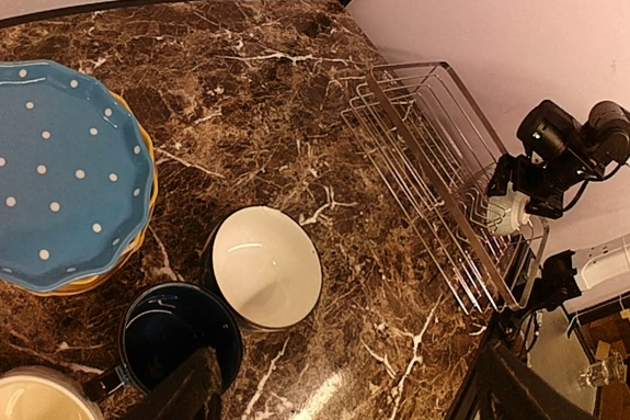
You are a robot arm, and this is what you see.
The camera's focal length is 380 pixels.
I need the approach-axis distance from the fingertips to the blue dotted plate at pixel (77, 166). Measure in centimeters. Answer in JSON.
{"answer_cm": 16.4}

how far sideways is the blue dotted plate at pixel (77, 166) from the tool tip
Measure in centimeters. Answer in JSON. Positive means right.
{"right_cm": -21.3}

